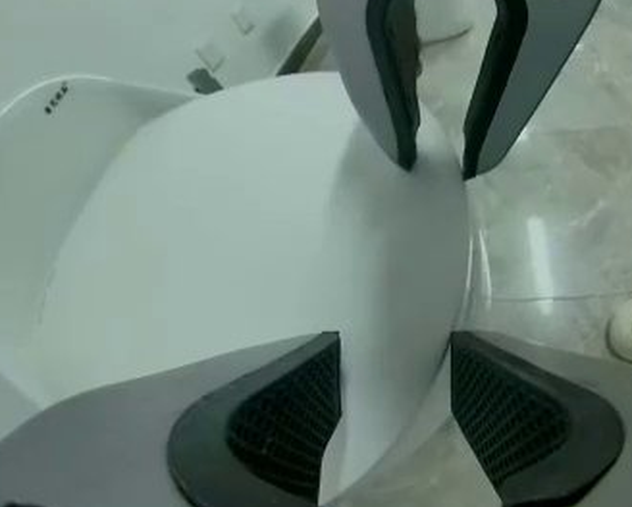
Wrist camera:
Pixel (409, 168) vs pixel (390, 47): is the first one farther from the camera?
yes
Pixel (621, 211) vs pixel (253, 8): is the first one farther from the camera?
no
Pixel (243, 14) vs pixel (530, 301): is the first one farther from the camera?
yes
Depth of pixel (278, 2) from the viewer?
1.102 m
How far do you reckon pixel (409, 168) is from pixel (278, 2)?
1.517 m
